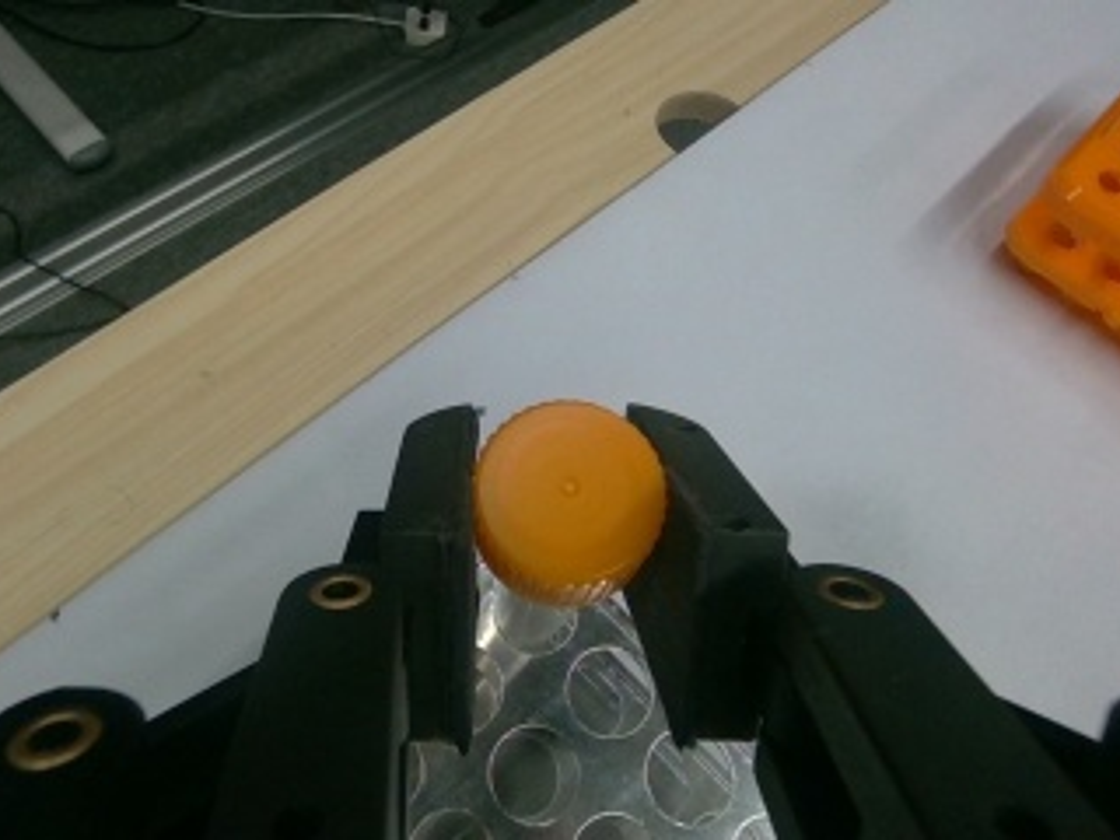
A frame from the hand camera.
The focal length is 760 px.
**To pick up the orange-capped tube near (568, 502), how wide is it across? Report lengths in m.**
It's about 0.021 meters across.

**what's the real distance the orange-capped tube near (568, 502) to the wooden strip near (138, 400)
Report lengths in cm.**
Close to 25.2 centimeters.

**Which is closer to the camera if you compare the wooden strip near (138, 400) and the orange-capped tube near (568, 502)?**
Should be the orange-capped tube.

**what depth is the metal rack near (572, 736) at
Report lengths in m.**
Close to 0.162 meters.

